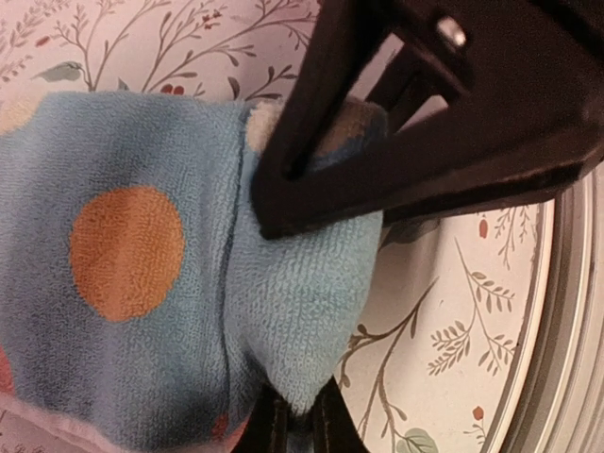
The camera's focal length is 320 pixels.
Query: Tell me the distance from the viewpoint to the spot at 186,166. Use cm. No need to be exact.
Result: around 10 centimetres
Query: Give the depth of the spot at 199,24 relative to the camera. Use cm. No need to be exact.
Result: around 13 centimetres
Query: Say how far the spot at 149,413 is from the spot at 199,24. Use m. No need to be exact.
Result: around 0.16 metres
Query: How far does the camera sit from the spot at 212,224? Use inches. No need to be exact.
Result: around 4 inches
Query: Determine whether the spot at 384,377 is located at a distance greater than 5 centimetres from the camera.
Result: yes
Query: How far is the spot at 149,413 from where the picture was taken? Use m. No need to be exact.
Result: around 0.08 metres
